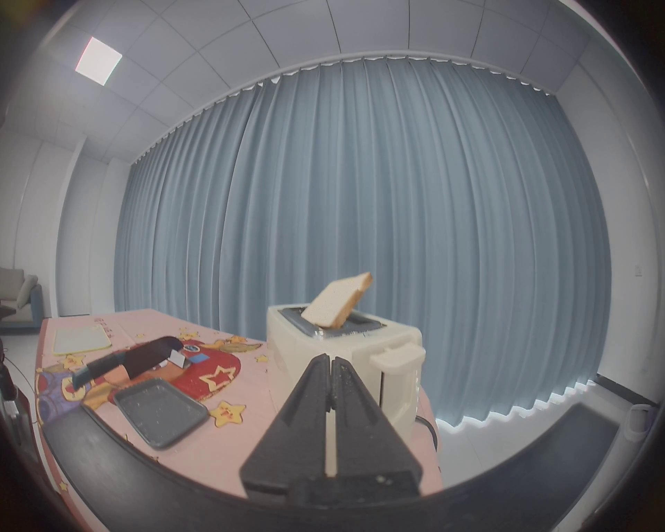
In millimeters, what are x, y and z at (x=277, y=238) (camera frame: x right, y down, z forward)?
(-331, -162, 1045)

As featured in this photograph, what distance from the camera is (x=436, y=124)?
0.864 meters

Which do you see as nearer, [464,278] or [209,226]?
[464,278]

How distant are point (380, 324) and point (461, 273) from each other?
2.937 feet

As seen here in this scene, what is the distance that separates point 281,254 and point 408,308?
30.59 inches

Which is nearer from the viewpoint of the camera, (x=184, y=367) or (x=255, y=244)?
(x=184, y=367)

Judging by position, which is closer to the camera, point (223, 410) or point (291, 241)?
point (223, 410)

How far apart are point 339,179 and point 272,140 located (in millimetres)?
669

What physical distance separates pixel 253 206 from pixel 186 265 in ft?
2.643

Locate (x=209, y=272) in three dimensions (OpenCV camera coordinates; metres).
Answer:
(-0.900, 0.048, 1.157)

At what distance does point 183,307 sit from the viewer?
4.218 ft

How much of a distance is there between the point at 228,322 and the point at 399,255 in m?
1.162

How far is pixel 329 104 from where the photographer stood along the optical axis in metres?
1.070

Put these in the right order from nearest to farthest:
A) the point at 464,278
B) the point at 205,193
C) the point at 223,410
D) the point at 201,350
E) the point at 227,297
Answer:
the point at 223,410 < the point at 201,350 < the point at 464,278 < the point at 227,297 < the point at 205,193

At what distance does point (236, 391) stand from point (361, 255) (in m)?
0.831

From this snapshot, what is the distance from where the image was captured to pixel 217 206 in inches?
46.21

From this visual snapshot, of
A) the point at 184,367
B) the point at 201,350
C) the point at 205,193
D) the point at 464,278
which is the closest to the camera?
the point at 184,367

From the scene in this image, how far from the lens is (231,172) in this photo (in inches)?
45.83

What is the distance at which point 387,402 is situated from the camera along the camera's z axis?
0.136 m

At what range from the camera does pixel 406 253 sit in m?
0.918

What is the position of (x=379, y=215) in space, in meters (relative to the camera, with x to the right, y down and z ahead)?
(0.247, -0.269, 0.923)

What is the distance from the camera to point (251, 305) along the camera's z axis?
1082mm

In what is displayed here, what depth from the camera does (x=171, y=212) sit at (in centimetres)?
135.2
